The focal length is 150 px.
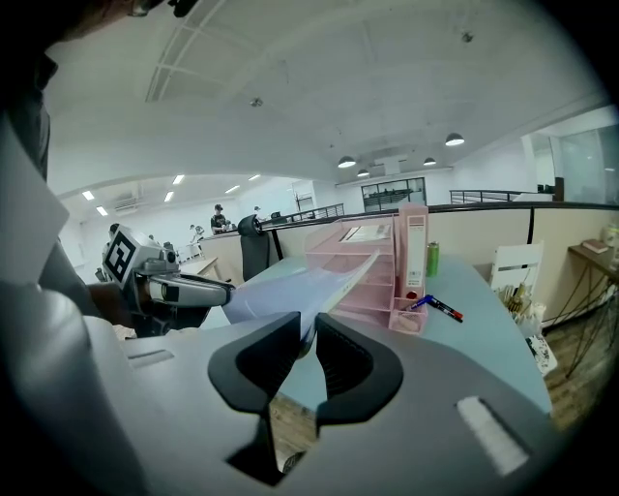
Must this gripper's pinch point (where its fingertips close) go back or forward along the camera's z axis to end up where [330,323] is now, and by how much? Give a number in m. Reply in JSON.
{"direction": "back", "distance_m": 0.022}

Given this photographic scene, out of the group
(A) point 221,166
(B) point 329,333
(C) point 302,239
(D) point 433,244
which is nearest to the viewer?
(B) point 329,333

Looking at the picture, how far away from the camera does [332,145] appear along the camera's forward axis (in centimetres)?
446.5

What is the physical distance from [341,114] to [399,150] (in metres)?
3.474

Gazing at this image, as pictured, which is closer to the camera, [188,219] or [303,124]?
[303,124]

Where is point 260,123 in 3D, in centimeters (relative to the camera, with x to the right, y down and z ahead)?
(-113.1, -264.5, 262.3)

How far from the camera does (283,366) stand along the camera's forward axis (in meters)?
0.078

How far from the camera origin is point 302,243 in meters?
1.107

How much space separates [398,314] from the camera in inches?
13.04

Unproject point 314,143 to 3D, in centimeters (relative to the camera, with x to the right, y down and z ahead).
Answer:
(12.0, -316.4, 417.9)

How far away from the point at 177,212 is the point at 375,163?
8586 millimetres

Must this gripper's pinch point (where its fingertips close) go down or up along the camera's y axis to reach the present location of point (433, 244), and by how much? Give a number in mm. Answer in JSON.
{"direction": "up", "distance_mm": 40}

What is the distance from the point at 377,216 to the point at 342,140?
4.789 m

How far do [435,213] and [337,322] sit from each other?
87.2 cm

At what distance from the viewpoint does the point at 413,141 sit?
14.268 ft

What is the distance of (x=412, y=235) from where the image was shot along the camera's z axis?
30.9 cm

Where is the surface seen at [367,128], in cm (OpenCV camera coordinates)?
(173.3, -350.8, 365.7)

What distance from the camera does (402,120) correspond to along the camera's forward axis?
319.1 cm

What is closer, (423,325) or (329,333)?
(329,333)

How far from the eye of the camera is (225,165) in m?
2.470

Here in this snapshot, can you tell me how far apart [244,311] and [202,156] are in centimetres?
311.0

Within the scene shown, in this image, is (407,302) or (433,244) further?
(433,244)

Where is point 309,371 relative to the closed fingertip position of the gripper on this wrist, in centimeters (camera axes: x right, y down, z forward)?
(0.4, 26.3, 17.6)

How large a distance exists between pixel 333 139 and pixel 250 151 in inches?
111.12

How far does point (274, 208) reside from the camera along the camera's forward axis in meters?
5.689

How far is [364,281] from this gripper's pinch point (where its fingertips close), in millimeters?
284

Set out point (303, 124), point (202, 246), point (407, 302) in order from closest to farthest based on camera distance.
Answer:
point (407, 302) → point (202, 246) → point (303, 124)
